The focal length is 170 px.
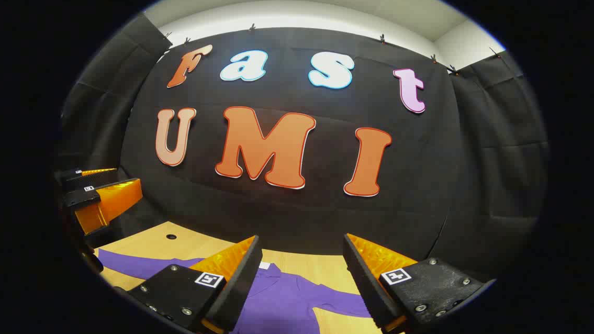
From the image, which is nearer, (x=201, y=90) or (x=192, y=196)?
(x=201, y=90)

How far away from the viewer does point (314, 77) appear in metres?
0.58

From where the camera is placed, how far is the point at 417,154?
0.62 m

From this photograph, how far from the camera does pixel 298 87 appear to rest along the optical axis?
1.916ft

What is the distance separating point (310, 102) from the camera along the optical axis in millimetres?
588

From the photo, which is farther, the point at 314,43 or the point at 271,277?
the point at 314,43

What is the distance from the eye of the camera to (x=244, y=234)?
70.3cm

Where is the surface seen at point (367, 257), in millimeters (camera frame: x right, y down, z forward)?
(48, 70, 93)

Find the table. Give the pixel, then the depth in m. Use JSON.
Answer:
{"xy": [171, 247], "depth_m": 0.493}

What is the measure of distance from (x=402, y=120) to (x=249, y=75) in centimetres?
67.9

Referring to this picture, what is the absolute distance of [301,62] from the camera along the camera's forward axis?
0.58m

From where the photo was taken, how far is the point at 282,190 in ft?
2.10

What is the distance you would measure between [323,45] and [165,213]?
4.101 ft

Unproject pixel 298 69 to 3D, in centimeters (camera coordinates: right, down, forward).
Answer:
(0.4, -44.5, 58.1)

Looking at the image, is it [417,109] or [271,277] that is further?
[417,109]

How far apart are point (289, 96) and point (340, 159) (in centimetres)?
33.3

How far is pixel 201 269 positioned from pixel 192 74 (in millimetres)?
881

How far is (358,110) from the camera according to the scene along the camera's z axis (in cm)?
59.3
